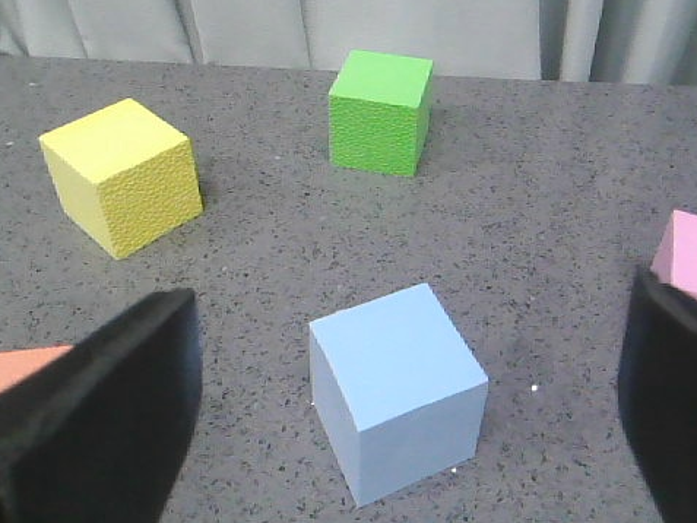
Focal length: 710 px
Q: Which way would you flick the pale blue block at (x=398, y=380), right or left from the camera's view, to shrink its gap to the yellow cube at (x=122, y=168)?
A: left
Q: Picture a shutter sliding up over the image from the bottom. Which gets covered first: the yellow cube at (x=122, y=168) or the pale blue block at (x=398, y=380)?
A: the pale blue block
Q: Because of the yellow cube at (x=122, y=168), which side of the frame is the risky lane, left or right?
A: left
